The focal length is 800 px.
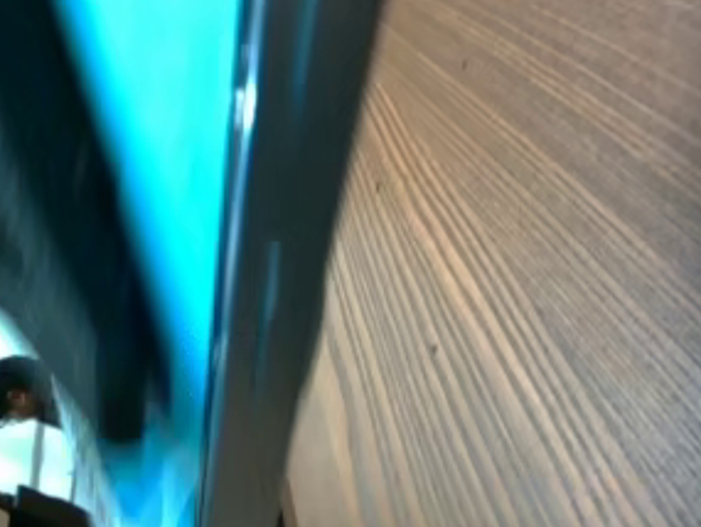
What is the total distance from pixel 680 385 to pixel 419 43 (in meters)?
0.21

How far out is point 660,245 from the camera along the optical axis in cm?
20.3

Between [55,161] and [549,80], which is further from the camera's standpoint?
[549,80]

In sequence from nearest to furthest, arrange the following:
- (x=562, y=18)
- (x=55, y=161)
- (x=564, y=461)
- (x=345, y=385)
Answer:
(x=55, y=161)
(x=564, y=461)
(x=562, y=18)
(x=345, y=385)

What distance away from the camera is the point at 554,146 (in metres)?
0.25

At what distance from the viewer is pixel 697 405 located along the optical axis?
186 mm

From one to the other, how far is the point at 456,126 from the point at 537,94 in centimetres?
5.3

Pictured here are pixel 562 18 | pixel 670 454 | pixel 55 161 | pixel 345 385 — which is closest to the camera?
pixel 55 161

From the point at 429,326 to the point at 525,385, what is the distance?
0.07 m

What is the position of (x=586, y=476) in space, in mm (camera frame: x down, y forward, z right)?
(53, 215, 57)

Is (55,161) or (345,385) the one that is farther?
(345,385)

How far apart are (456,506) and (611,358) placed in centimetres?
8.8

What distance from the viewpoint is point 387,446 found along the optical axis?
13.11 inches

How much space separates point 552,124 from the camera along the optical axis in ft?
0.83

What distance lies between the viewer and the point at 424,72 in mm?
347

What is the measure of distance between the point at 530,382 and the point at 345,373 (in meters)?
0.16

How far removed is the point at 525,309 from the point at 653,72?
7.3cm

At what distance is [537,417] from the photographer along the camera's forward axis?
23.9 cm

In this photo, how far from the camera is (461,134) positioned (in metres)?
0.31

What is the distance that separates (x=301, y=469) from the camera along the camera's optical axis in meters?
0.44

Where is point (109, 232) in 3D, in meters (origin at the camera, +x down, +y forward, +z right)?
(-0.002, 0.059, -0.018)

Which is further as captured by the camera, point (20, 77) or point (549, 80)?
point (549, 80)

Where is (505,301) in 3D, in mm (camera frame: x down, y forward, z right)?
(12, 262, 46)
